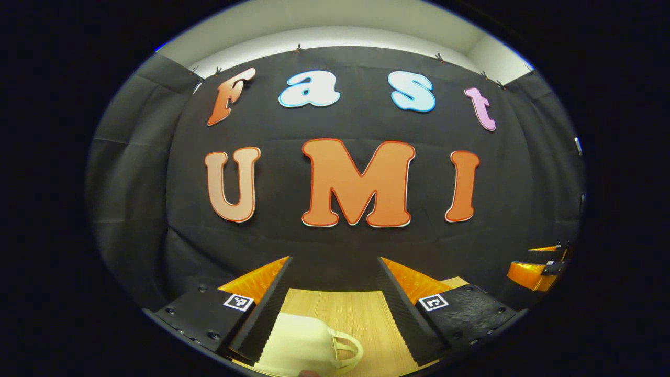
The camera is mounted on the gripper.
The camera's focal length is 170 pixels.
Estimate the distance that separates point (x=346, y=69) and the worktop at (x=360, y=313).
1112 mm

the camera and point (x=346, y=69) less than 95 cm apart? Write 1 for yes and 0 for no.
1

